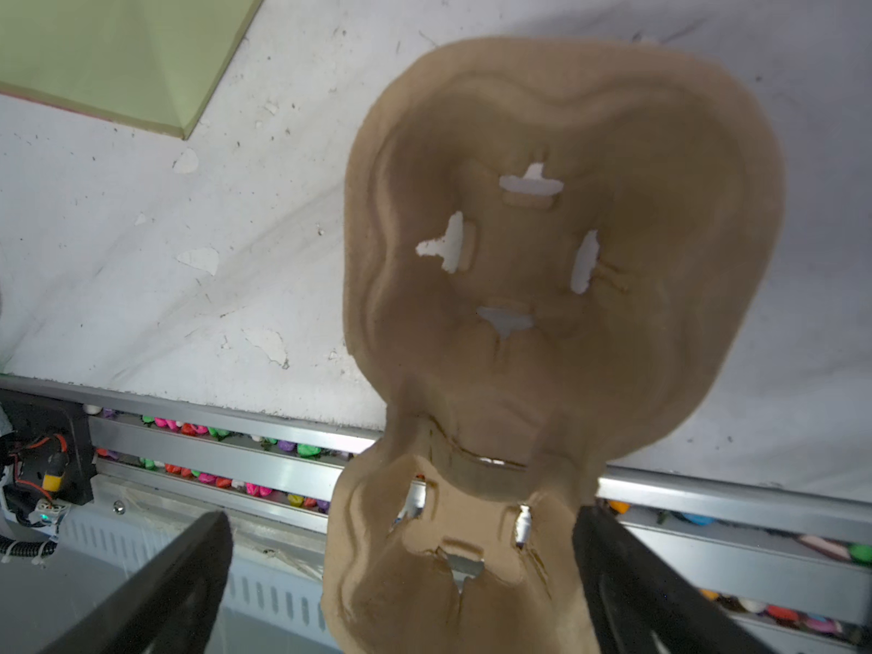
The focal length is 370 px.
1. If I nudge the aluminium rail at pixel (222, 452) away from the brown moulded-pulp two-cup carrier at pixel (562, 226), which way does it travel in the photo, left or right?
[1] left
[2] right
[1]
2. In a depth map coloured red for near and blue for far, would the brown moulded-pulp two-cup carrier at pixel (562, 226) be redder than the aluminium rail at pixel (222, 452)?
[1] yes
[2] no
[1]
3. Scanning the photo from its left edge to its right, does the centre come after or before the aluminium rail at pixel (222, 452)?
[1] before
[2] after
[2]
